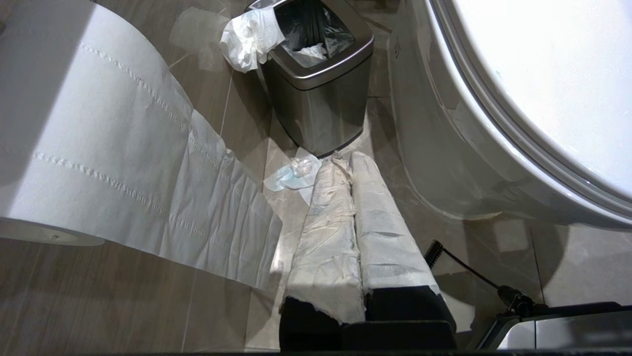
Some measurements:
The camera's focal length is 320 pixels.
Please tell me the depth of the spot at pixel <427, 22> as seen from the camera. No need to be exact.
roughly 401 millimeters
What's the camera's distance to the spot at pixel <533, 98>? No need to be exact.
roughly 306 millimeters
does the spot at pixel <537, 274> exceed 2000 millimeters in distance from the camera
no
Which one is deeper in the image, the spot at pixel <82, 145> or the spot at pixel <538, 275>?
the spot at pixel <538, 275>
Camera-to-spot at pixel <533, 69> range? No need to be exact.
roughly 318 millimeters
